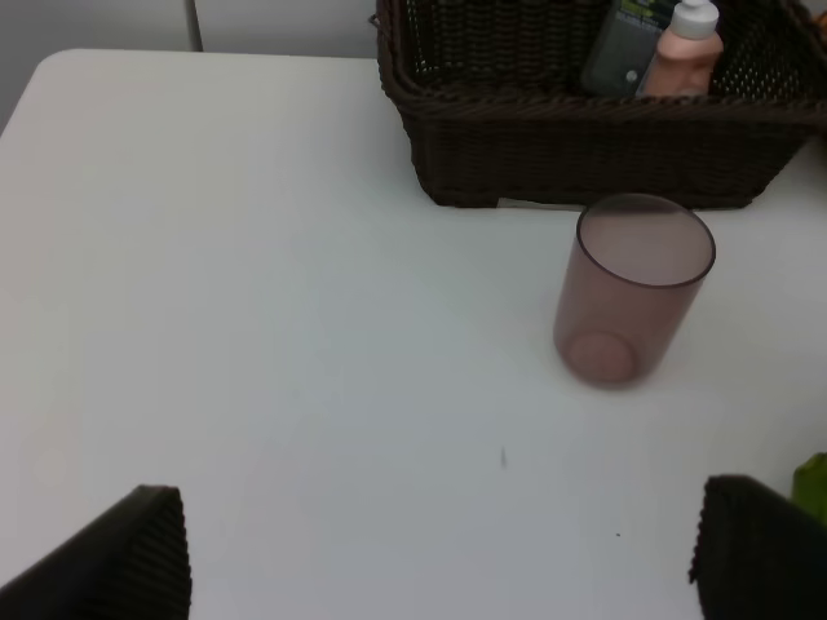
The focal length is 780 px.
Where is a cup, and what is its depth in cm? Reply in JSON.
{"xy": [631, 289], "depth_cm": 37.7}
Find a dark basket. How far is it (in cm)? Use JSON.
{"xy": [593, 142], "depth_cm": 48.2}
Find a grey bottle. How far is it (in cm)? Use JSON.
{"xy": [620, 47], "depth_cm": 55.9}
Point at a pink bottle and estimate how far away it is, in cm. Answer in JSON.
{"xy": [681, 52], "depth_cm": 49.3}
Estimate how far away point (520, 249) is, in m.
0.52
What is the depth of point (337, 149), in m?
0.57
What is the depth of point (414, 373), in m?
0.45
